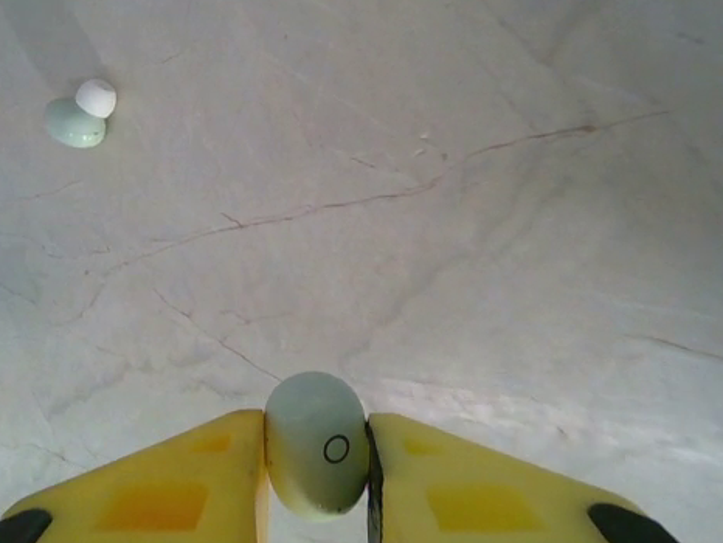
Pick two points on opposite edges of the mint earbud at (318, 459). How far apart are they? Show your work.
Actual size: about 1.9 cm
Edge pixels: (318, 373), (318, 517)
Apparent size = 517 - 373 = 144 px
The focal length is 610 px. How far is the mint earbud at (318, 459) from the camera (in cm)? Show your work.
Distance = focal length * actual size / apparent size = 610 * 1.9 / 144 = 8.0 cm
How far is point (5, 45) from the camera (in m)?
0.222
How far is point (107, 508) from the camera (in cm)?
6.6
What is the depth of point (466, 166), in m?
0.139
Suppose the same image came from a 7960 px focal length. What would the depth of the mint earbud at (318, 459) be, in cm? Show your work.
Distance = focal length * actual size / apparent size = 7960 * 1.9 / 144 = 105.0 cm
